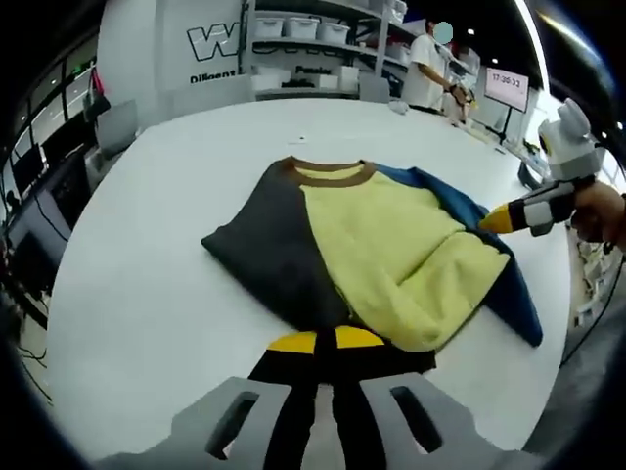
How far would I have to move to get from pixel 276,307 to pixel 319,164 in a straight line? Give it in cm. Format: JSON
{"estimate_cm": 24}

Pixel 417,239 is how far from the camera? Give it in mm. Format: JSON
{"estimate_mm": 158}

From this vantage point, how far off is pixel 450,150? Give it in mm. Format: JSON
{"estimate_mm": 502}

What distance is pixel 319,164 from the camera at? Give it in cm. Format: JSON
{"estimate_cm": 31}

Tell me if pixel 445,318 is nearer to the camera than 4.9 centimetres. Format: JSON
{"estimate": false}

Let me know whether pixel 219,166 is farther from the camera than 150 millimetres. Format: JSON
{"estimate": true}

